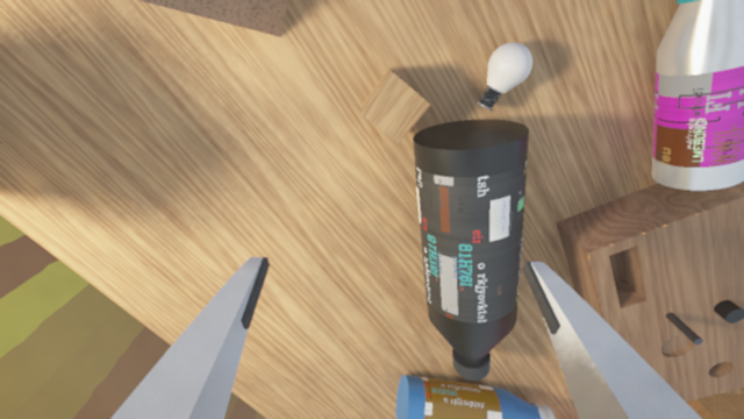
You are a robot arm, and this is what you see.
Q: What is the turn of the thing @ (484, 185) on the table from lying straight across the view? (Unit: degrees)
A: 82 degrees
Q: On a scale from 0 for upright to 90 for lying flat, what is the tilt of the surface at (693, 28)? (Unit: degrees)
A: 25 degrees
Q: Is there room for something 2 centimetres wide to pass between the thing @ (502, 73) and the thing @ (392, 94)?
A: Yes
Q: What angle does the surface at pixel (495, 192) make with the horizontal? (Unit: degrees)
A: 11 degrees
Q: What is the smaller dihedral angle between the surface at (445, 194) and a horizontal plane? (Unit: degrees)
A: 36 degrees
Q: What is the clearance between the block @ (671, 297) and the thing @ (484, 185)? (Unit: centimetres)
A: 4 centimetres
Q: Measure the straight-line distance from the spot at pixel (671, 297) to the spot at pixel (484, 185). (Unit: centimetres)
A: 18 centimetres
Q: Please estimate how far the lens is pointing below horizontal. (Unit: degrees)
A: 64 degrees
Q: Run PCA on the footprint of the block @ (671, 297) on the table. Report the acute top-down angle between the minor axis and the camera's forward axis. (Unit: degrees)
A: 64 degrees
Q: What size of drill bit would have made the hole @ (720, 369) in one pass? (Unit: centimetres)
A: 2 centimetres
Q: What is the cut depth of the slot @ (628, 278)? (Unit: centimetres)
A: 2 centimetres
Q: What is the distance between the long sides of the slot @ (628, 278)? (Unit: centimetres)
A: 2 centimetres
